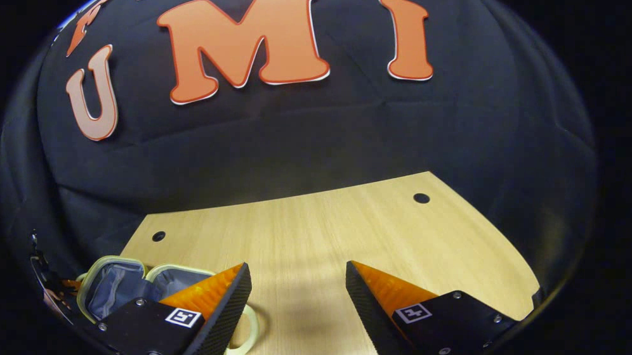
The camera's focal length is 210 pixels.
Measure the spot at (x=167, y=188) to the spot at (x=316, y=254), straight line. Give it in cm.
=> 46.0 centimeters
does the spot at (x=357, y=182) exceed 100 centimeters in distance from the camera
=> no
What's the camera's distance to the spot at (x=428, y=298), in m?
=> 0.082 meters
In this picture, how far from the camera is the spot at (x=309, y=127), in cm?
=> 45.9 centimeters
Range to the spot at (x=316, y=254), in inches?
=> 16.4 inches
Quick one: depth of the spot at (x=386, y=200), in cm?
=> 56.0 centimeters
